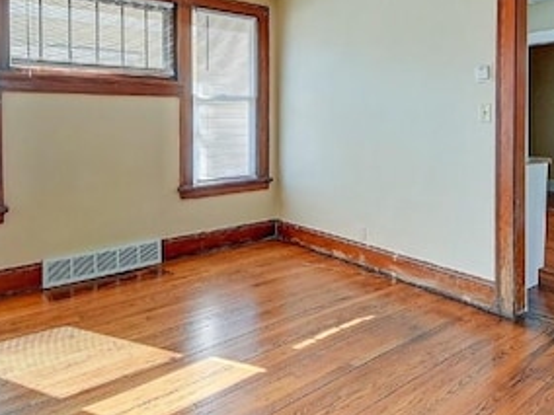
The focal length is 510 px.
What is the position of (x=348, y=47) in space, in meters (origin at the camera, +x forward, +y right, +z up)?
(3.93, 0.58, 1.29)

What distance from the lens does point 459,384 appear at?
7.62ft

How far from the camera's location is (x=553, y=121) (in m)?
7.57

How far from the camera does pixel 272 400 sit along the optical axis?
2283 millimetres

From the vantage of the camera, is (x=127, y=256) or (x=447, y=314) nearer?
(x=447, y=314)

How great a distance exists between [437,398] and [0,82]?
3.13 meters

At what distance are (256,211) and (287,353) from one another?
225 cm

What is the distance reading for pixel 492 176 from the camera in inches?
117

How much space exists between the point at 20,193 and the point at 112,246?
0.73 meters

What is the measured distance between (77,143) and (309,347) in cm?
222

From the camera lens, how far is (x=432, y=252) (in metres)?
3.45

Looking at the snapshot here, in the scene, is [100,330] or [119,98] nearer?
[100,330]

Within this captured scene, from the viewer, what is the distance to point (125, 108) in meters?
3.95

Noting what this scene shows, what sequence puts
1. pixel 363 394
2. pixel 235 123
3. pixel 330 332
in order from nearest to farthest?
pixel 363 394 < pixel 330 332 < pixel 235 123

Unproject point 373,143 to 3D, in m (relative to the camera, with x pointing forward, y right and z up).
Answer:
(3.83, 0.76, 0.51)

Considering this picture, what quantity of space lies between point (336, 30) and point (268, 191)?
1.64 meters

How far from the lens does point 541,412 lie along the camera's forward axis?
2.09 m

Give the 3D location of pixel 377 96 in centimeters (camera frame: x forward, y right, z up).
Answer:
(373, 77, 85)

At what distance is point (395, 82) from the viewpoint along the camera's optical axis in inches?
140

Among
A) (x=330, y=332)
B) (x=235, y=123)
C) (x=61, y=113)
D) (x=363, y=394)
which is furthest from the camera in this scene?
(x=235, y=123)

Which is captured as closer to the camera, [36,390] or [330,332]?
[36,390]

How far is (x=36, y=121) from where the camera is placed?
3.59 metres

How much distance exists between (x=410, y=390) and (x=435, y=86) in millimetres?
1918
